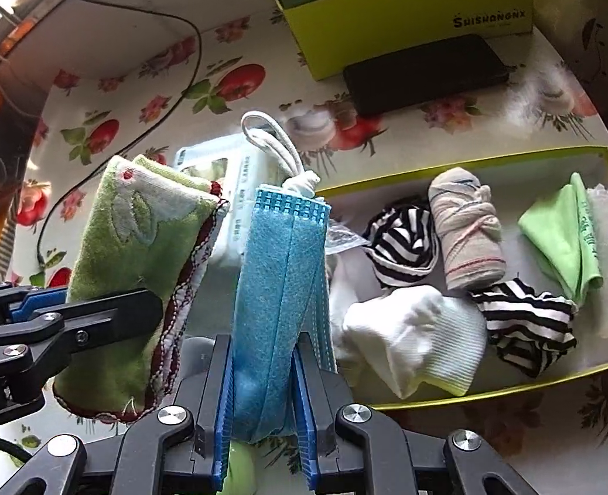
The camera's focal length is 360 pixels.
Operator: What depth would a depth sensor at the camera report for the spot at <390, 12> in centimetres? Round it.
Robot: 29
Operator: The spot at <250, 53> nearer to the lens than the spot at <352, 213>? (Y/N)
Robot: N
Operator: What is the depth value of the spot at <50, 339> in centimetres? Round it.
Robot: 9
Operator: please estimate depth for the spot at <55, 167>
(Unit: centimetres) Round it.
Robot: 48
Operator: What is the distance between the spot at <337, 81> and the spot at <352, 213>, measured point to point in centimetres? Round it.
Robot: 17
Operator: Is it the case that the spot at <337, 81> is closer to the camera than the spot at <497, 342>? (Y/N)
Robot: N
